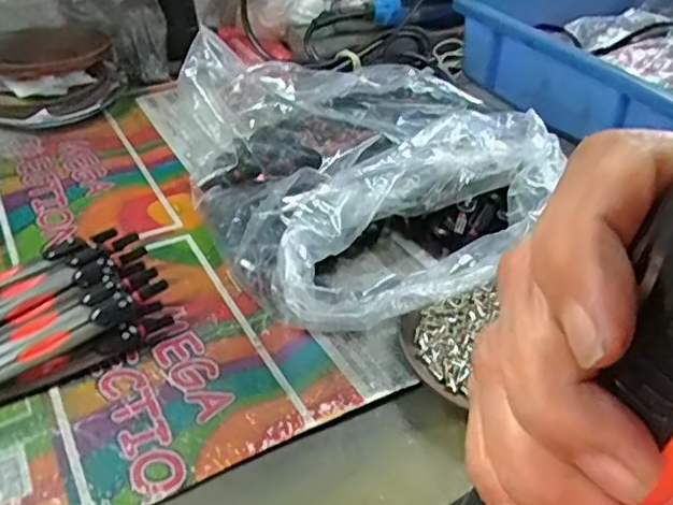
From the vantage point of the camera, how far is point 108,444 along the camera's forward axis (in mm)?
298

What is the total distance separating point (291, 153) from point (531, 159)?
16.7 centimetres

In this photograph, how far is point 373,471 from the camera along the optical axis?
0.953 ft

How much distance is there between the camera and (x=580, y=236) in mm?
110

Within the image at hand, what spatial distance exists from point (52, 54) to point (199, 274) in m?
0.346

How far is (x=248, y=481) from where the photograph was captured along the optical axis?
0.931 ft

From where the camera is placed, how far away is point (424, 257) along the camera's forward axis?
41.3cm

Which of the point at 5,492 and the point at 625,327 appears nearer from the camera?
the point at 625,327

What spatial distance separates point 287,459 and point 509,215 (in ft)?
0.718

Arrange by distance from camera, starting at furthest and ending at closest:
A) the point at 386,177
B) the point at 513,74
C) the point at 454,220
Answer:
the point at 513,74 > the point at 454,220 > the point at 386,177

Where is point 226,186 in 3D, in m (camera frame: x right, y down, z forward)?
(-0.080, -0.048, 0.461)

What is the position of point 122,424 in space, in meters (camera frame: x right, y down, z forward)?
(-0.104, 0.084, 0.307)

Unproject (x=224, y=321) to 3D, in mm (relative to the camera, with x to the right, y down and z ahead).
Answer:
(-65, 40, 365)

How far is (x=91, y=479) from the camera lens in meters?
0.283

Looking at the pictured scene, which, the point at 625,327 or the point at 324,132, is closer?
the point at 625,327

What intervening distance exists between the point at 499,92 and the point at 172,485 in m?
0.471

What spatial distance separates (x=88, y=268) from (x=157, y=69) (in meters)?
0.318

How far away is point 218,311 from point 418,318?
11.6 cm

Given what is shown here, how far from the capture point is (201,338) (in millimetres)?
355

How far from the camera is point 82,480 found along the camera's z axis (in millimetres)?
282

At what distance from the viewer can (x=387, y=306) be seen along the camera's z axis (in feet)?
1.114

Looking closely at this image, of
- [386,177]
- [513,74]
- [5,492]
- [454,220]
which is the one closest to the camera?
[5,492]

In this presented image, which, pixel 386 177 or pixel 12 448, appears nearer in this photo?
pixel 12 448
